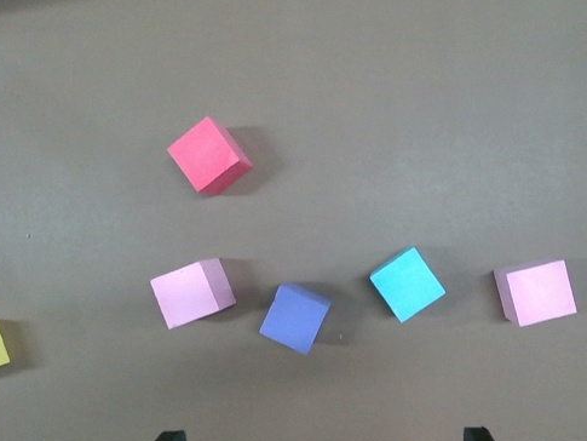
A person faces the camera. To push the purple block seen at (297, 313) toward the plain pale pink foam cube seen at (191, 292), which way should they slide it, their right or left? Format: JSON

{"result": "right"}

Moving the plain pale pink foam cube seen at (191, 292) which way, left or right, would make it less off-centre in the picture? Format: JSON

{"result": "right"}

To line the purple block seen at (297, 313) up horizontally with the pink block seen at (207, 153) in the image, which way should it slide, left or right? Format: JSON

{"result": "left"}

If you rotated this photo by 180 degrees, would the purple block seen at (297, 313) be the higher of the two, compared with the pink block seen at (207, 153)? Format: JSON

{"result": "yes"}

